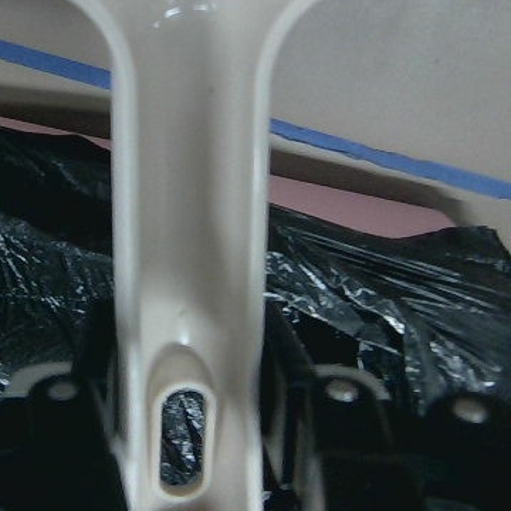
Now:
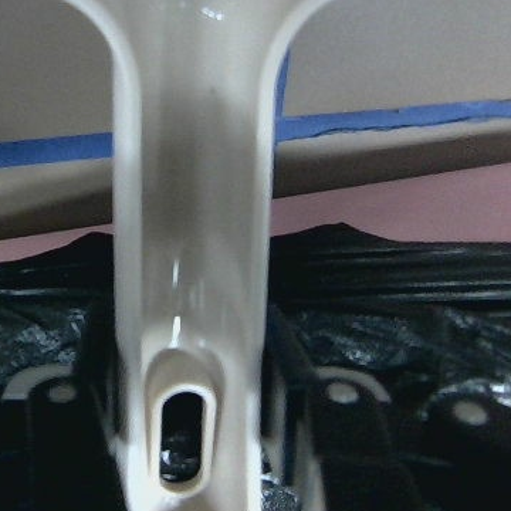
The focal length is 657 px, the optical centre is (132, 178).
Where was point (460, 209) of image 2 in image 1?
[319, 202]
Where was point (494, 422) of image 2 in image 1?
on the gripper
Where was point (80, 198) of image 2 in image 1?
[86, 114]
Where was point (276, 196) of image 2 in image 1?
hidden
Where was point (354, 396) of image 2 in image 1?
on the gripper
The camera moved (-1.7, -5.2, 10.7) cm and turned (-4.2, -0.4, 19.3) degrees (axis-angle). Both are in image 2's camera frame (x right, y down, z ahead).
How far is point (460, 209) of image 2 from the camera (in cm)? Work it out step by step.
Same point in image 1: (319, 202)
Lens distortion: small
Without the rotation = (319, 202) rotated by (4.2, 0.4, -19.3) degrees = (314, 90)
Shift in x = 314 - 460 = -146 px
Pixels from centre = 314 - 132 = 182 px
Depth = (focal length * move right - pixels from centre * move ahead) / shift = (657 * (-1.7) - 182 * 10.7) / (-146) = (-1116.9 - 1947.4) / (-146) = -3064.3 / (-146) = 21.0 cm
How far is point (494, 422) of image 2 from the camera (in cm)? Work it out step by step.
Same point in image 1: it moves with the camera, so can't triangulate
Depth by eye ~ 9.6 cm
